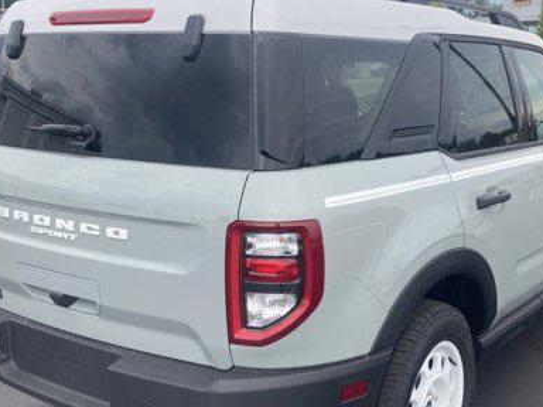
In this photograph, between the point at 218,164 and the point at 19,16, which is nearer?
the point at 218,164

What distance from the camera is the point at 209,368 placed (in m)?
2.43

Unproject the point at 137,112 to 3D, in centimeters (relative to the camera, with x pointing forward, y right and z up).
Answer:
(260, -45, 31)

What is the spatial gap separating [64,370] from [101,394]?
0.21 metres

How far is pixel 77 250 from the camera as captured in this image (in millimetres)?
2681

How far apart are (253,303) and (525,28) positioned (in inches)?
106

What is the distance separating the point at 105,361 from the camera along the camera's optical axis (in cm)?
262

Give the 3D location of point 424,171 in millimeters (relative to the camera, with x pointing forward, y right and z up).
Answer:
(2818, 579, 120)

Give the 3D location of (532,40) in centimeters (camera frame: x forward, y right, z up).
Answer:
(409, 143, 89)

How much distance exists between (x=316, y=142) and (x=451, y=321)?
3.21ft

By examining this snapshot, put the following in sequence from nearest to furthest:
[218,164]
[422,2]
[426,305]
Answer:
1. [218,164]
2. [426,305]
3. [422,2]

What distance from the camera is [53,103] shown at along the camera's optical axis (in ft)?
9.39

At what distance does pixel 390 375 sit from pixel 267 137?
0.97 metres

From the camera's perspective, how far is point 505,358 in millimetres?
4425

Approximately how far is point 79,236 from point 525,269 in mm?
2130

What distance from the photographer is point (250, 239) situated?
2.28 m

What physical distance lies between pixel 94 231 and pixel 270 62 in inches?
32.9

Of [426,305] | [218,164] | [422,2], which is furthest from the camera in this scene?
[422,2]

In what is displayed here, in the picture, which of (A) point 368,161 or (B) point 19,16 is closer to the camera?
(A) point 368,161

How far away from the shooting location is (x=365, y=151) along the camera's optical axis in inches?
103

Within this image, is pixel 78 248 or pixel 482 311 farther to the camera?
pixel 482 311

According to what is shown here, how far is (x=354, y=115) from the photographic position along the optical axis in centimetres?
262

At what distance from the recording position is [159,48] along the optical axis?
258cm
